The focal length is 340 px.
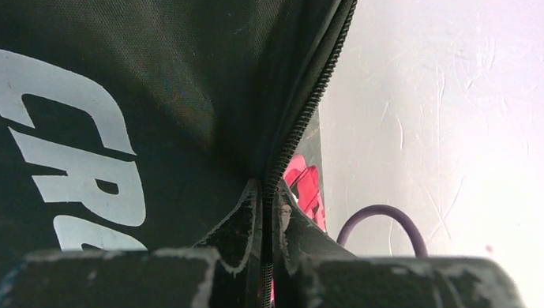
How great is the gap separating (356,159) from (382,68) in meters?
0.204

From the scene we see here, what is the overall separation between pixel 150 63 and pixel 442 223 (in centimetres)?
70.1

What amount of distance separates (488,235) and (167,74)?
71.3 centimetres

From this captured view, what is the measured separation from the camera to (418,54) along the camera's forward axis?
0.656m

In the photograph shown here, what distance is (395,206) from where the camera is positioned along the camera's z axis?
73.7cm

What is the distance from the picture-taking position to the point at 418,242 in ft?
2.366

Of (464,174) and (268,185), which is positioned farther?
(464,174)

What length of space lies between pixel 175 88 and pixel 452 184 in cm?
66.0

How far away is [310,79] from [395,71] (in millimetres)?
635

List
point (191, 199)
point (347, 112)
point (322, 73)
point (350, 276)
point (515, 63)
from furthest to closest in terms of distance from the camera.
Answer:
point (347, 112), point (515, 63), point (191, 199), point (322, 73), point (350, 276)

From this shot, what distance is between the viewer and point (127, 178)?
0.581 feet

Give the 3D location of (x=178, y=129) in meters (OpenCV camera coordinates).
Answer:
(-0.044, -0.012, 0.162)

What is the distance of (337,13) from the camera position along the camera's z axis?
10.5cm

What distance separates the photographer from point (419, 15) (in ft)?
2.105

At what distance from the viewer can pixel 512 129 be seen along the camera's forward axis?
60.5 centimetres

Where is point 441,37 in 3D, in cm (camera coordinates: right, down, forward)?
(32.0, -22.0, 63.2)

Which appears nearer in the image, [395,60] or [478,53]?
[478,53]

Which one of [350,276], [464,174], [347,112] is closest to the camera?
[350,276]

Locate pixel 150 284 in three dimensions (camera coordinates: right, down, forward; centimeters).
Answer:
(-1.1, 1.2, 3.2)

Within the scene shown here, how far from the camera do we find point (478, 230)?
66.5 centimetres

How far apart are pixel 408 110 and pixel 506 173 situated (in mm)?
209

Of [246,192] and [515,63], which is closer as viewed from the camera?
[246,192]

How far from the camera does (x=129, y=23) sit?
0.140 metres
